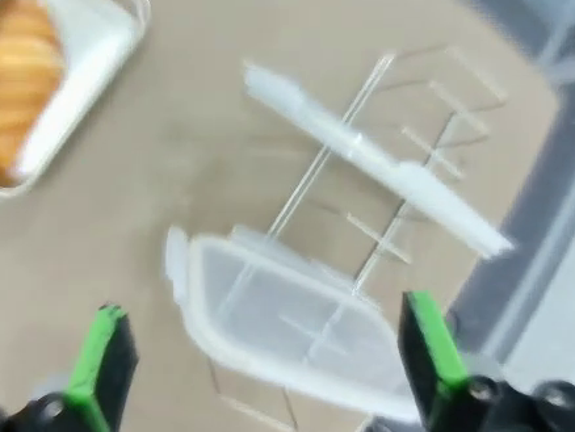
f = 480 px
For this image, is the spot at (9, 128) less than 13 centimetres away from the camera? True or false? false
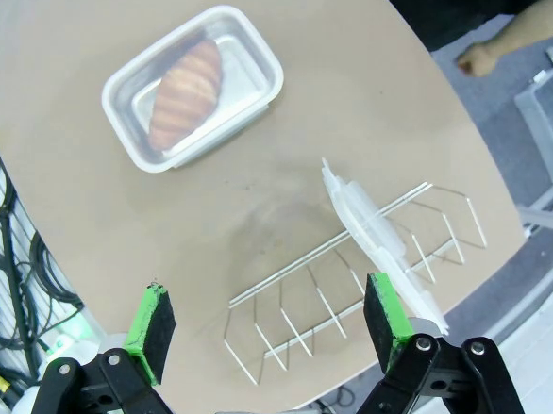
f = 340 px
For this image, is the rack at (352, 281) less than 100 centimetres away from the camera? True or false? true
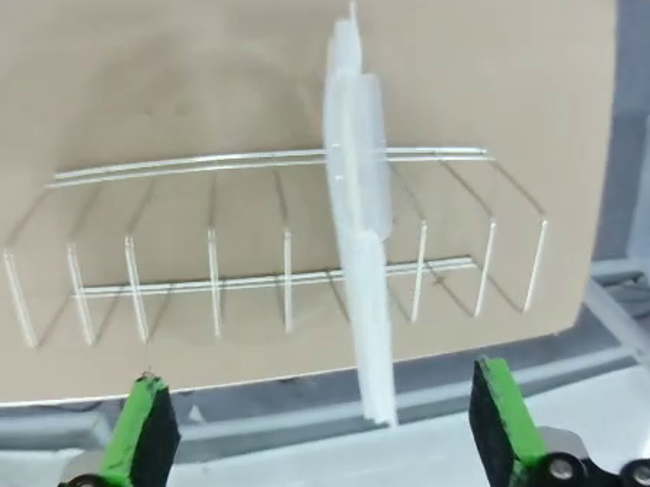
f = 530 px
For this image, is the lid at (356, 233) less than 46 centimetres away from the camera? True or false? true
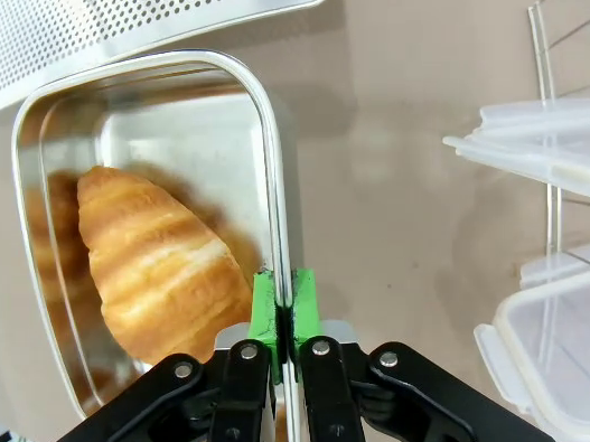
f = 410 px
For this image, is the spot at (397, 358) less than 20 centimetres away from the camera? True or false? true
